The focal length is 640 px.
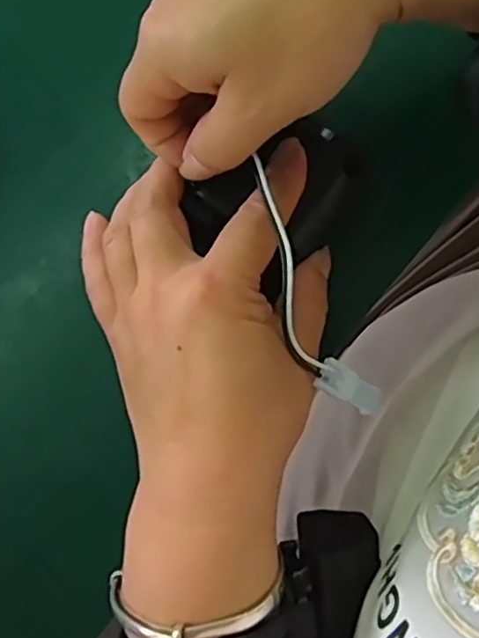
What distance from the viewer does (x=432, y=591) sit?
0.216 meters

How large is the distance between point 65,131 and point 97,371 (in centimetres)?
11.2

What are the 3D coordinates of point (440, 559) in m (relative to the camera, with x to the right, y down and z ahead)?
(0.067, 0.079, 0.223)

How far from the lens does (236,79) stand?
7.67 inches

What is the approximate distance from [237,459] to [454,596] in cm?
7.9

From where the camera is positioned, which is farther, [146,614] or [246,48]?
[146,614]

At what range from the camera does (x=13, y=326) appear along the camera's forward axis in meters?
0.285

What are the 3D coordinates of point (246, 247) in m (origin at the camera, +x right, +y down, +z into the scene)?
(0.002, -0.026, 0.229)

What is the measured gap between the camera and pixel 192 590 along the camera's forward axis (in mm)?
222

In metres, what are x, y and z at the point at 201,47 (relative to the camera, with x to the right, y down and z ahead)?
(-0.012, -0.085, 0.193)

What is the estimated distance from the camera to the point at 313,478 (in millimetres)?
405

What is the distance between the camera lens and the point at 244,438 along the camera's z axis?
8.83 inches

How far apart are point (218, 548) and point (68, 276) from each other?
13.3cm

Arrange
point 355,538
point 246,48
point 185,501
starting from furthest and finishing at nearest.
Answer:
point 355,538
point 185,501
point 246,48

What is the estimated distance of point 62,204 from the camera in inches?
11.45

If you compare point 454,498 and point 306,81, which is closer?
point 306,81

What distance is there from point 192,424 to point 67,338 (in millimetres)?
93

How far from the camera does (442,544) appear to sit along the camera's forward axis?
0.745ft

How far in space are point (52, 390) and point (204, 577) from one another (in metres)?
0.113

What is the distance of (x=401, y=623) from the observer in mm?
221

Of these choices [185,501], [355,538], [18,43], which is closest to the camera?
[185,501]

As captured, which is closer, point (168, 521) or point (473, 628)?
point (473, 628)

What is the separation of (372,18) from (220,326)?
0.111 metres
